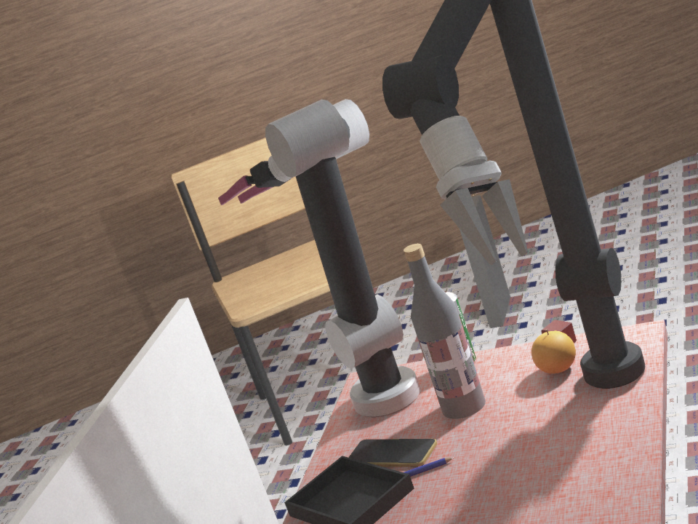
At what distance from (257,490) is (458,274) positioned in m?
2.36

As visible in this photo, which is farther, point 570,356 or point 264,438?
point 264,438

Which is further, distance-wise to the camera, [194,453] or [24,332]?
[24,332]

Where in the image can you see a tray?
(350, 493)

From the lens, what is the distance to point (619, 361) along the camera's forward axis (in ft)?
6.63

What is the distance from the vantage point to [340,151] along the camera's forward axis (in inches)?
79.05

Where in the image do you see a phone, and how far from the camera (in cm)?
(394,452), 203.6 cm

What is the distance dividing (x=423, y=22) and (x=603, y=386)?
112.52 inches

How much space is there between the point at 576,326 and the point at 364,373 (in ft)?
6.68

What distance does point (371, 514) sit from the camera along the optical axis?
6.161 feet

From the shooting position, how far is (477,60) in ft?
15.61

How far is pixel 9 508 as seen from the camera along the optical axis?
417.3 cm

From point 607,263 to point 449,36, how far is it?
45.8 cm

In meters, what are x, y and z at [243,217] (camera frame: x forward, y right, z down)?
(4.126, -0.346, -0.145)

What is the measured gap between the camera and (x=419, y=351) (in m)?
4.27

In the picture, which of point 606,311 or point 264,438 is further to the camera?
point 264,438

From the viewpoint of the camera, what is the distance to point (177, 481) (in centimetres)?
222.4

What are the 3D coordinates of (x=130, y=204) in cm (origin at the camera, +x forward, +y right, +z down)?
(455.6, -79.3, -20.7)

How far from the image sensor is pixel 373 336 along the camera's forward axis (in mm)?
2134
